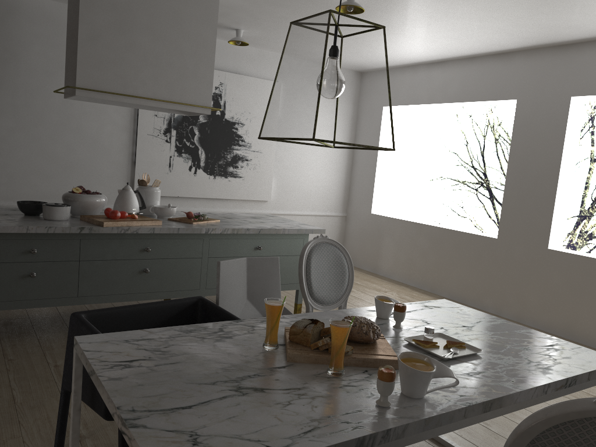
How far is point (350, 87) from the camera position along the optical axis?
248 inches

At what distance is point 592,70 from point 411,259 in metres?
2.48

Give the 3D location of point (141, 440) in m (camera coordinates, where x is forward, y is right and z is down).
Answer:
(1.11, -0.34, 0.47)

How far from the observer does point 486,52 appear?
475 cm

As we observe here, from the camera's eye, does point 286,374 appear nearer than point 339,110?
Yes

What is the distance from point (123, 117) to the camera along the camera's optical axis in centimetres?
488

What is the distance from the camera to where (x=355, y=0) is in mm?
3650

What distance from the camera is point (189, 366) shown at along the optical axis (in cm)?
152

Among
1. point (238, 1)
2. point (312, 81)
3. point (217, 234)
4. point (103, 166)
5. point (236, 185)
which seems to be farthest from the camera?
point (236, 185)

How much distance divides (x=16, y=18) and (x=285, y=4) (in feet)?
7.49

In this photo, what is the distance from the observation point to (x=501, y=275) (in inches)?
185

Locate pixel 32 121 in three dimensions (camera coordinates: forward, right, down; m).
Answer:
(4.47, -2.29, -0.88)

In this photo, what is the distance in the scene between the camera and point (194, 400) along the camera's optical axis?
1.31 meters

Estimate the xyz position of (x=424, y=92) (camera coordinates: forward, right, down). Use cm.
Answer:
(551, 135, -140)

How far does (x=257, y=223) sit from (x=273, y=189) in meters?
2.05

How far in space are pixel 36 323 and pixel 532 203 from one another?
3983mm

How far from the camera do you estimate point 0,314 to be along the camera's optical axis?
3491 mm

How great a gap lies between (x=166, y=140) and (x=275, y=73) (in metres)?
1.47

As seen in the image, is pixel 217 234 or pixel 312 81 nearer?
pixel 312 81

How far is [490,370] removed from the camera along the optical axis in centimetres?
172

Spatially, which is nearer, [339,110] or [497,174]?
[497,174]

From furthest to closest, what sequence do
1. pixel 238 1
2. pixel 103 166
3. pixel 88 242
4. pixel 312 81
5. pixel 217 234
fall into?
pixel 103 166, pixel 238 1, pixel 217 234, pixel 88 242, pixel 312 81

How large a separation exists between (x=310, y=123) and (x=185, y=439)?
846 millimetres
